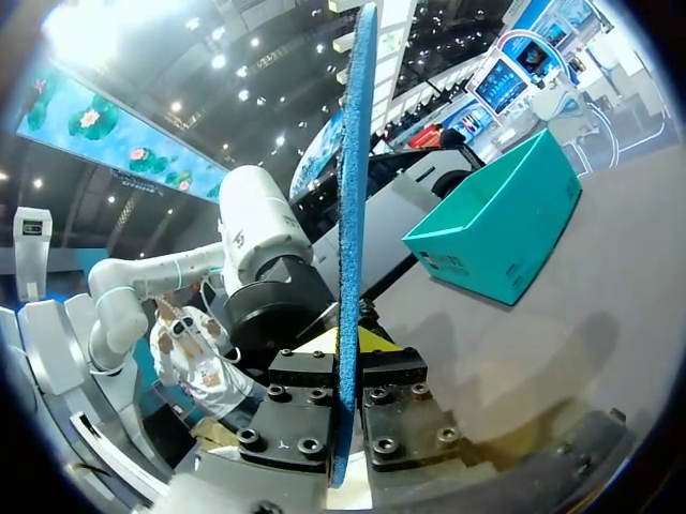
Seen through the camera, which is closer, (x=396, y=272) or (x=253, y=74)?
(x=396, y=272)

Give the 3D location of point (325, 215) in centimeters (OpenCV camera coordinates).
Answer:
(-27.8, -38.1, 274.7)

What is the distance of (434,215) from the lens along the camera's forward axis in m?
0.61

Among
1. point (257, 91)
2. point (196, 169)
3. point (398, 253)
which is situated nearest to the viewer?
point (398, 253)

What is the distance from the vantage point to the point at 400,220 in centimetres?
255.9

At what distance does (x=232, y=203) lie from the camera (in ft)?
0.89

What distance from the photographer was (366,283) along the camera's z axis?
2.62m

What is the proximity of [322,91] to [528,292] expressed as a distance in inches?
292.34

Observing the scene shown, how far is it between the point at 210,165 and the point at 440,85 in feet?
26.85

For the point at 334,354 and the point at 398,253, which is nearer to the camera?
the point at 334,354

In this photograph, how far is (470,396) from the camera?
0.19 metres

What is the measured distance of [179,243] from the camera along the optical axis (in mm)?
5754

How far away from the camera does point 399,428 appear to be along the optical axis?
5.0cm

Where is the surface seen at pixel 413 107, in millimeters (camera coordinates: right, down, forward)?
(2319, -4978, 6794)

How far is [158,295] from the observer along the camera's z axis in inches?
16.92

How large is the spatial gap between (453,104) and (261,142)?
6.46m

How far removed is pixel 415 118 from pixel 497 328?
8370 millimetres

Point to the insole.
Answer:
(353, 214)
